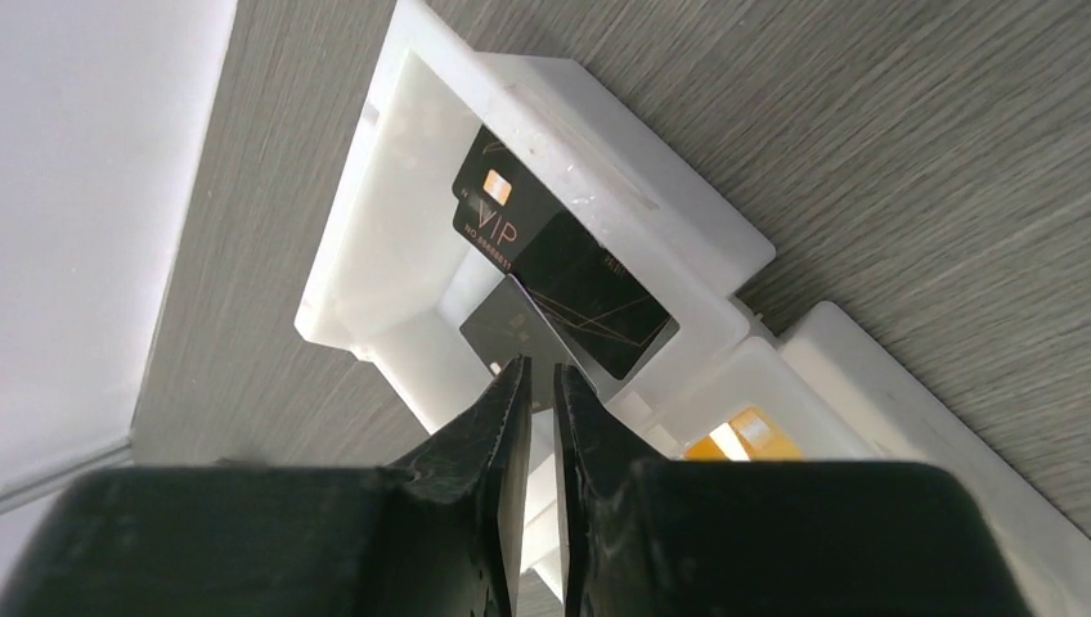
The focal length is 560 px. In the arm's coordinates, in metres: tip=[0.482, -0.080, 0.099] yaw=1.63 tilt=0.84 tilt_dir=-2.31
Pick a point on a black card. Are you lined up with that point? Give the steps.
Black card: pixel (512, 219)
Going straight down, the gripper lands at: (618, 331)
Gap right in the picture ≈ -0.042 m
Gap up in the picture ≈ 0.033 m
Picture right, in the arm's axes = (cos(yaw), sin(yaw)) = (cos(1.63), sin(1.63)) = (-0.059, 0.998)
Picture up, in the arm's axes = (-sin(yaw), cos(yaw)) = (-0.998, -0.059)
Move = gap right × picture right + gap up × picture up = -0.042 × (-0.059, 0.998) + 0.033 × (-0.998, -0.059) = (-0.030, -0.044) m
New position = tip + move = (0.482, -0.080) + (-0.030, -0.044) = (0.452, -0.124) m
Distance to move = √((-0.030)² + (-0.044)²) = 0.053 m
Lined up (within 0.02 m)? 0.053 ≥ 0.02, so no
